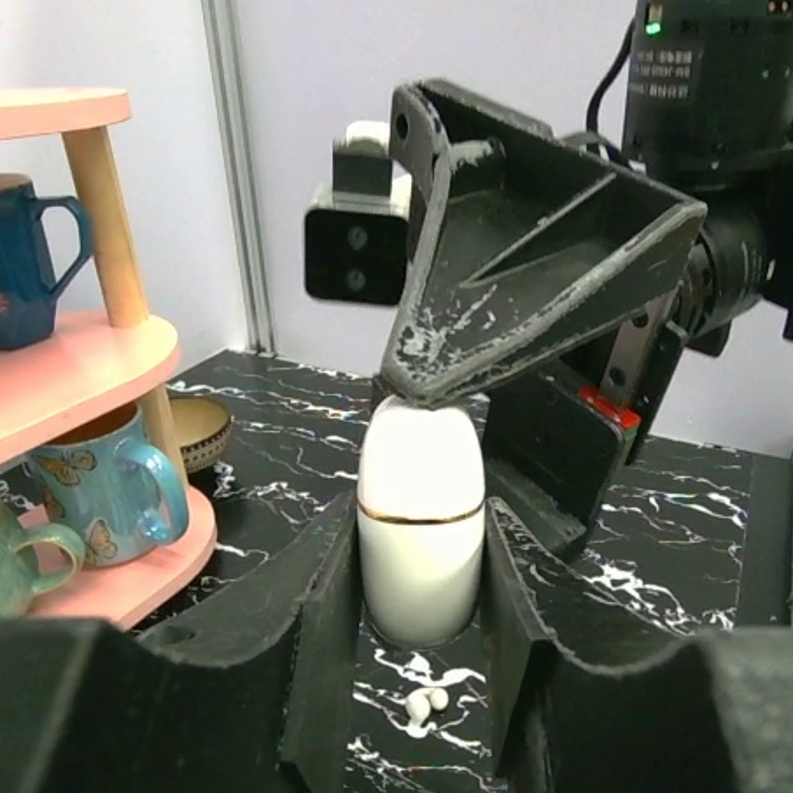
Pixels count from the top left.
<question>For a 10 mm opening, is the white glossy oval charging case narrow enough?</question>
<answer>no</answer>
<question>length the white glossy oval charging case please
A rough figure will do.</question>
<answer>around 44 mm</answer>
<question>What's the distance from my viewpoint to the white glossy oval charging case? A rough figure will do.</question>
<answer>I'd estimate 119 mm.</answer>
